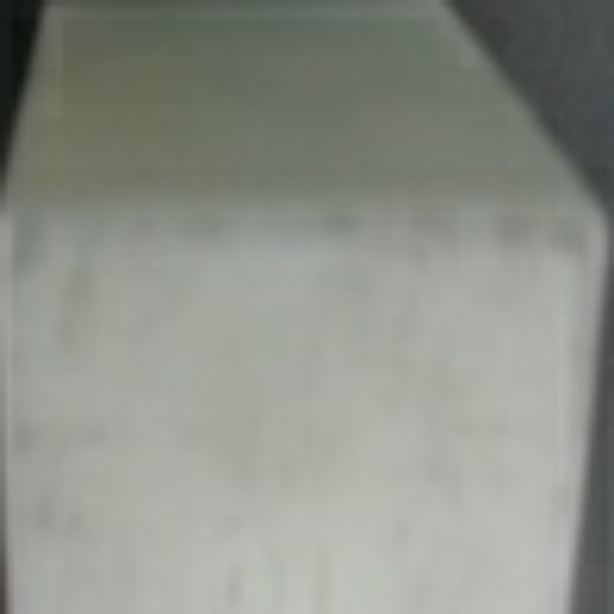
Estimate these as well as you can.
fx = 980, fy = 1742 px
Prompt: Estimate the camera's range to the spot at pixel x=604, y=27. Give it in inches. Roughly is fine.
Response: Around 4 in.

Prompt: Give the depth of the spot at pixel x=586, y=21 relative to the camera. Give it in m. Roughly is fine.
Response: That's 0.11 m.

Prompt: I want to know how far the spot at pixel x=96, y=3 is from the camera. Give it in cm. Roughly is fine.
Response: Approximately 10 cm.

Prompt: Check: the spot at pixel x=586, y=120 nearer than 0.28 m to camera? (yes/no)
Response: yes

